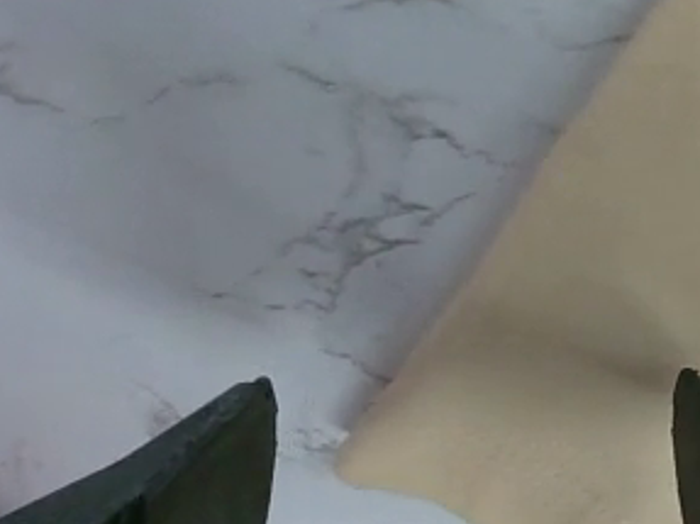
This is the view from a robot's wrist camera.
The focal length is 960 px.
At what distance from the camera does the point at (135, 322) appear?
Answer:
About 17.7 centimeters from the camera.
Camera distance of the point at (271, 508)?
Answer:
The camera is 19.4 centimeters from the point at (271, 508).
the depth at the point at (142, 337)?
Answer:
Estimated at 17.8 centimeters.
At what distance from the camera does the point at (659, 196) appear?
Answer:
Its depth is about 13.5 centimeters.
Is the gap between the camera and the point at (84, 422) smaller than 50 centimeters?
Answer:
yes
